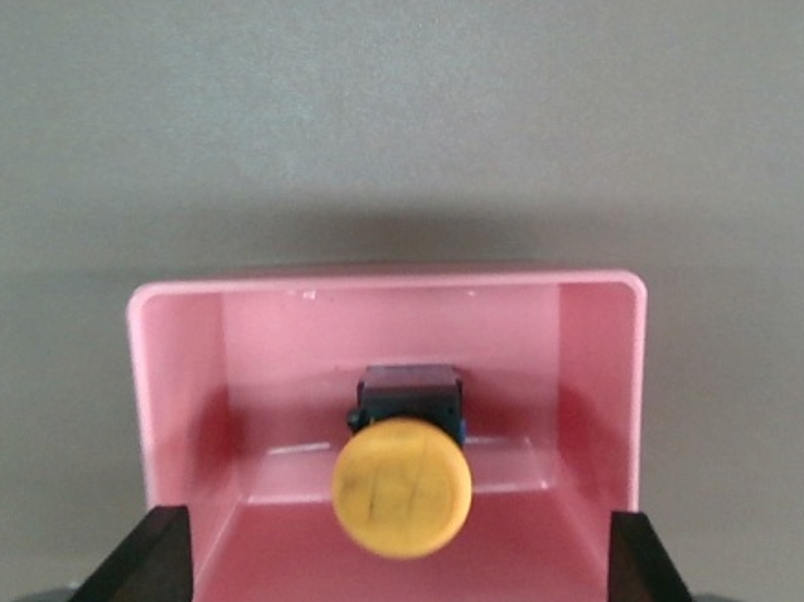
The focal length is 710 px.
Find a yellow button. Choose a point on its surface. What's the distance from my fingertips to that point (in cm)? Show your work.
Where the fingertips would meet: pixel (406, 529), depth ≈ 16.4 cm
Yellow button: pixel (402, 486), depth ≈ 19.3 cm
Forward = object depth - fingertip depth = 19.3 - 16.4 = 2.9 cm
Right of the fingertips ≈ -0.3 cm
Down from the fingertips ≈ -0.1 cm
Distance = sqrt(forward^2 + right^2 + down^2) = sqrt(2.9^2 + (-0.3)^2 + (-0.1)^2) = 2.9 cm
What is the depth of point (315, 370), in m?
0.27
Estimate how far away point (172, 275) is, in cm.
25.8
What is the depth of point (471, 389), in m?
0.28
